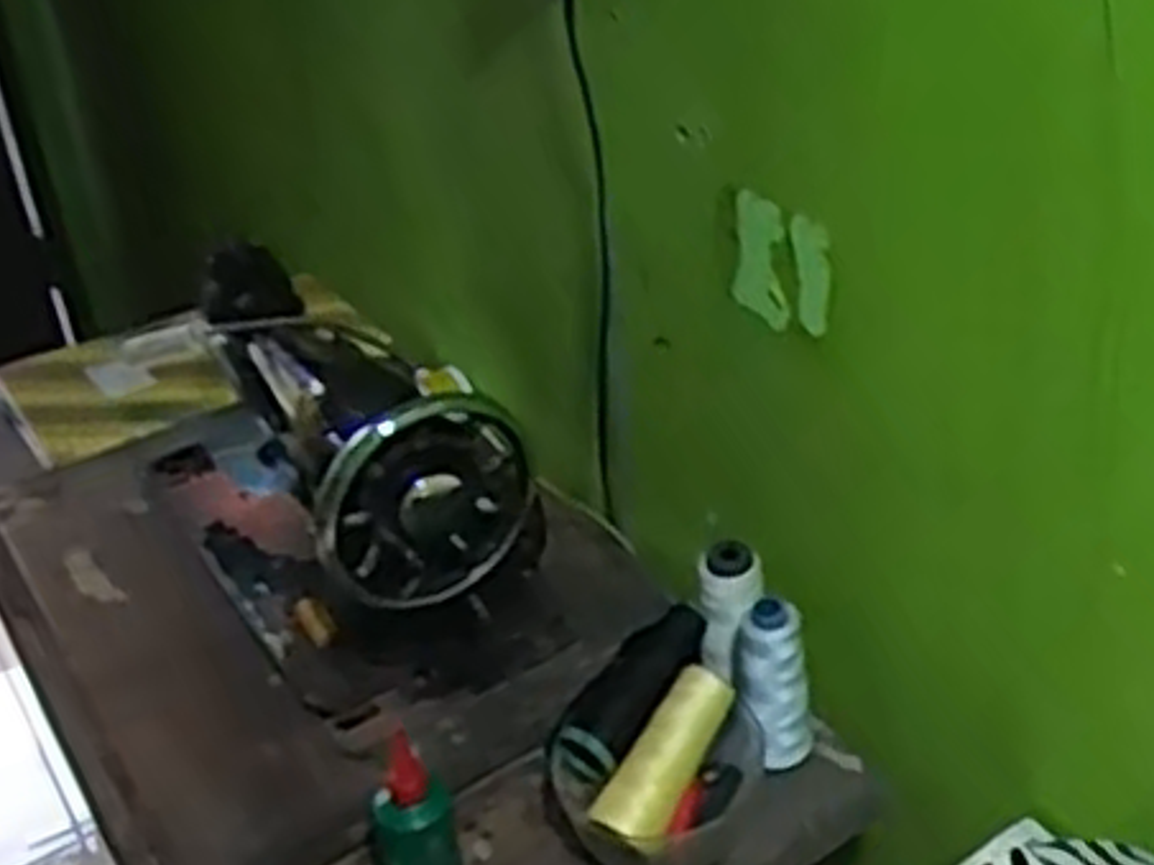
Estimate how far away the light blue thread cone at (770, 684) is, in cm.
88.4
